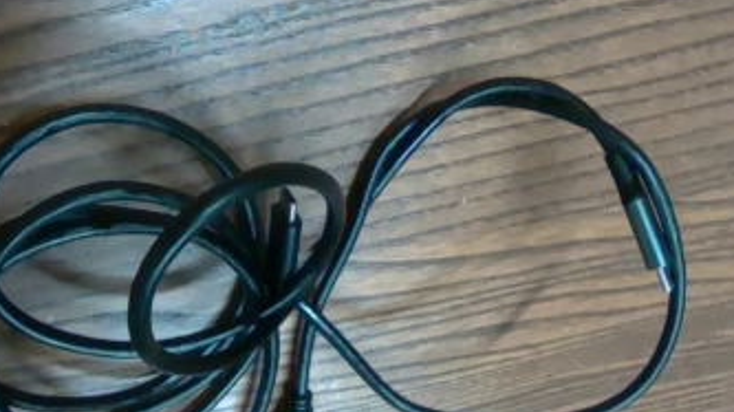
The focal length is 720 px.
[request] depth of the surface at (627, 42)
A rough figure will do.
[reply] 25 cm.
[request] What is the distance between the camera and the surface at (278, 353)? A rough figure will do.
[reply] 23 cm.
[request] Say the depth of the surface at (120, 243). A rough figure will do.
[reply] 21 cm.
[request] How much is the distance from the surface at (120, 243) to the surface at (31, 146)? A rough figure will do.
[reply] 4 cm.
